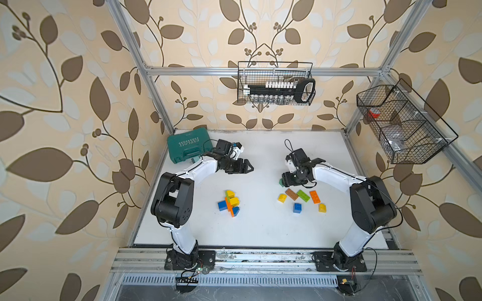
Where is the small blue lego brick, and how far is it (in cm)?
(222, 205), 88.7 cm
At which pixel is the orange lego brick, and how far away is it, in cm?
(230, 207), 87.4 cm
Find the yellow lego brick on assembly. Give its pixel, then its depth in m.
(234, 201), 0.896 m
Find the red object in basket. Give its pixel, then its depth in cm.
(373, 112), 88.8 cm
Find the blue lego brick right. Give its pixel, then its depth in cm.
(297, 207), 86.8 cm
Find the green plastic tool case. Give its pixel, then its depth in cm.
(183, 147), 108.9 cm
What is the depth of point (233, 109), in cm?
113.1
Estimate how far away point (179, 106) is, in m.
1.115
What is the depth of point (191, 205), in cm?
52.7
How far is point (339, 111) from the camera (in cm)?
114.2
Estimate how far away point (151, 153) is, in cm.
101.6
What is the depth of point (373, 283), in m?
0.703
